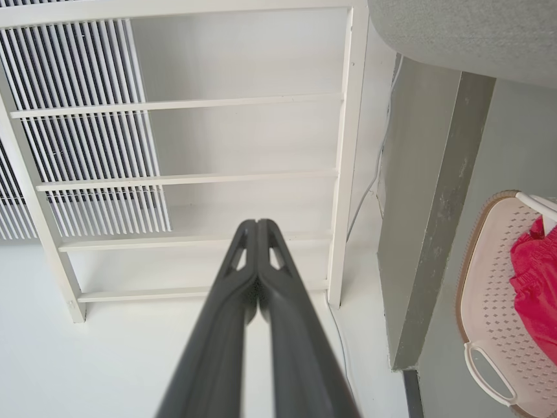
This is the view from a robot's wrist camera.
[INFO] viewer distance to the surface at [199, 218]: 44.0 inches.
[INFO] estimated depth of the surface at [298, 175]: 33.5 inches.
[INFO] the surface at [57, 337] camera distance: 38.1 inches.
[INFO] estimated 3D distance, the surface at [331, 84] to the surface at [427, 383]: 37.0 inches.
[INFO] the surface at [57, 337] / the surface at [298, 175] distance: 36.7 inches.
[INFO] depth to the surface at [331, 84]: 38.6 inches.
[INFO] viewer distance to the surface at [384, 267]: 42.2 inches.
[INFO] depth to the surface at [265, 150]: 41.7 inches.
